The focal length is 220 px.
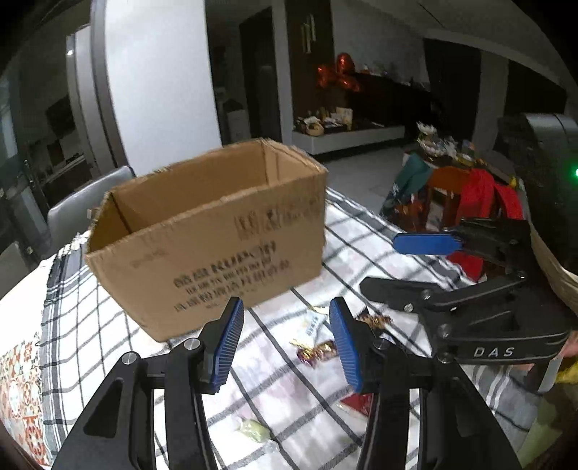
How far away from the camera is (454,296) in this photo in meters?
0.084

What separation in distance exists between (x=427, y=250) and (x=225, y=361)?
0.161 meters

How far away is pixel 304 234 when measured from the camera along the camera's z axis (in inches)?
8.82

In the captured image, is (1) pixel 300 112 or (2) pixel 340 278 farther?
(1) pixel 300 112

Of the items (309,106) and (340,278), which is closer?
(340,278)

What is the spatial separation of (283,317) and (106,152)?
1415 mm

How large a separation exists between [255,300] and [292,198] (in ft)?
0.429

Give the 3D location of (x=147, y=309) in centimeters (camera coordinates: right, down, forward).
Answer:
(-13.6, 6.2, 18.0)

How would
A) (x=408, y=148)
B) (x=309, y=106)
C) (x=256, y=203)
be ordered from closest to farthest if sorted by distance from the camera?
(x=256, y=203) < (x=309, y=106) < (x=408, y=148)

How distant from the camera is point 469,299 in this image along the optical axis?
7.7 centimetres

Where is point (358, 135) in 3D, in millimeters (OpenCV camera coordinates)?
(873, -1338, 2341)

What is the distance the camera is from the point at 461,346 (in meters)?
0.066

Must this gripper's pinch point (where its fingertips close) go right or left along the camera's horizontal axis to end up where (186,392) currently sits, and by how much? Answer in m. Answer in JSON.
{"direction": "left", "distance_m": 0.031}

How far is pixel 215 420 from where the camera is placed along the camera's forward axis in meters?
0.159

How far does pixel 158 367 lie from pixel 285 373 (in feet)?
0.537

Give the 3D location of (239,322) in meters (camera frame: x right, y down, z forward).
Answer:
(-0.025, 0.040, 0.110)

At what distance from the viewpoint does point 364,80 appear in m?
2.134

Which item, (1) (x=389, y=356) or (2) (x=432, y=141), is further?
(2) (x=432, y=141)

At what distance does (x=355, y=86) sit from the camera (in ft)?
6.412

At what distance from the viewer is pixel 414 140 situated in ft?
10.006

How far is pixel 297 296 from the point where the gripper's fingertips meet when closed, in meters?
0.144

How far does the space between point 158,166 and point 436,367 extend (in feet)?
4.675

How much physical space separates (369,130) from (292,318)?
2.856 metres

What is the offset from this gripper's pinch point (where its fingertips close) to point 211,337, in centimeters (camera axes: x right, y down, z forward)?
(-3.1, 0.3, -4.6)

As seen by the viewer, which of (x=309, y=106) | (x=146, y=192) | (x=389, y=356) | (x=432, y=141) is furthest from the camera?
(x=309, y=106)

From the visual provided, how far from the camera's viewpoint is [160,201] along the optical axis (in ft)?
0.858

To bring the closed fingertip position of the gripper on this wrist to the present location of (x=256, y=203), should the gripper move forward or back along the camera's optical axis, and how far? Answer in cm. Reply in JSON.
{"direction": "forward", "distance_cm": 4.3}
